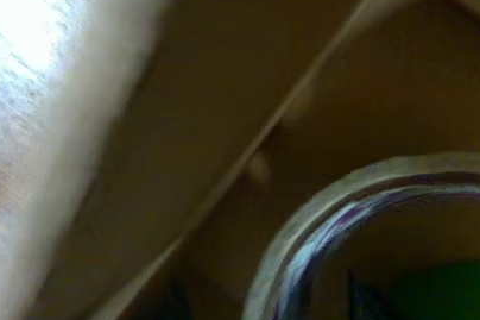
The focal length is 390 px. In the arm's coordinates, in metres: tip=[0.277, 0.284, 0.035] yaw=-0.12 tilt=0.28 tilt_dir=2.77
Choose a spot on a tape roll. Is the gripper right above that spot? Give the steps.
Tape roll: at (370, 184)
Going straight down, the gripper lands at: (306, 214)
Offset right in the image: about 0.022 m
Offset up in the image: about 0.014 m
Image right, in the arm's axes = (cos(yaw), sin(yaw)) = (cos(-0.12), sin(-0.12)) = (0.993, -0.120)
Image up, in the arm's axes = (-sin(yaw), cos(yaw)) = (0.120, 0.993)
Move = offset right * image right + offset up * image up = 0.022 * (0.993, -0.120) + 0.014 * (0.120, 0.993) = (0.024, 0.011) m
Goal = tip + move = (0.277, 0.284) + (0.024, 0.011) = (0.301, 0.295) m
Length of the move = sqrt(0.024^2 + 0.011^2) = 0.026 m
Lined up (within 0.02 m)? 0.026 >= 0.02, so no
